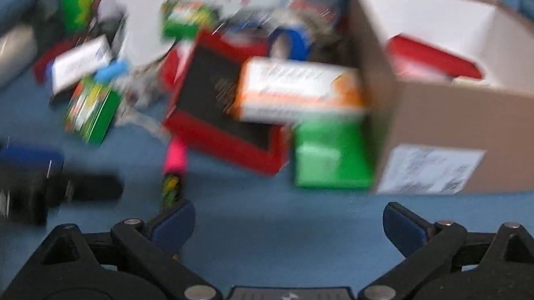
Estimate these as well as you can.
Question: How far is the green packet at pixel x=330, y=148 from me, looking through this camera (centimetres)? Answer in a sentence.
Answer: The camera is separated from the green packet at pixel x=330, y=148 by 25.4 centimetres.

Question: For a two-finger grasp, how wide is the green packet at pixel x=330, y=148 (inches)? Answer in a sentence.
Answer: A gripper closing on the green packet at pixel x=330, y=148 needs an opening of about 2.4 inches.

